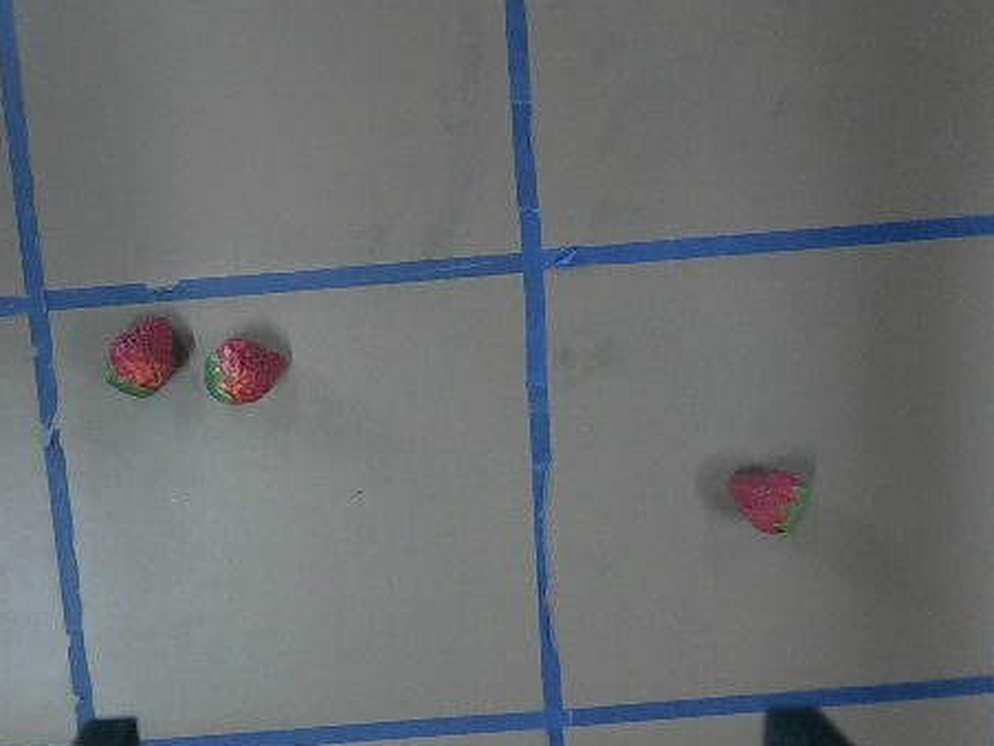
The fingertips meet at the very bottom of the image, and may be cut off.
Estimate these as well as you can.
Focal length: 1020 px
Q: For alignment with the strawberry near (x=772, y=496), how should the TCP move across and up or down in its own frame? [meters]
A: 0.178 to the right, then 0.037 down
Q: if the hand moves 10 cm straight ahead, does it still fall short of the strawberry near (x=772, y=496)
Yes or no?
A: Yes.
